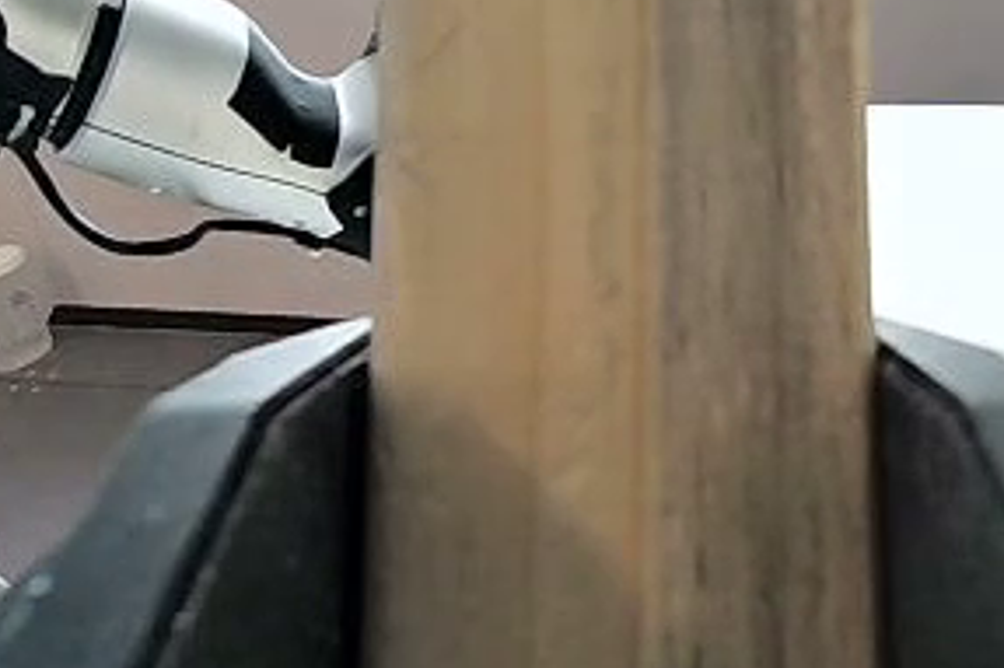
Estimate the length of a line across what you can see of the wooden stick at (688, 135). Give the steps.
Physical size ≈ 4.1 cm
Opposite edges: (387, 127), (863, 140)
Size in pixels = √((863 − 387)² + (140 − 127)²) = 476 px
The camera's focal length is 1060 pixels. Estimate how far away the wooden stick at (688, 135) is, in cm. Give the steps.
Distance = focal length × physical size / size in pixels = 1060 × 4.1 / 476 = 9.1 cm
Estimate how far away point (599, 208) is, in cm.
8.9
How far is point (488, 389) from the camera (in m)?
0.087
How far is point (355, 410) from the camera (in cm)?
8.7
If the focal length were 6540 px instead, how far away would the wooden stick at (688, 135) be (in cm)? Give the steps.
Distance = focal length × physical size / size in pixels = 6540 × 4.1 / 476 = 56.3 cm
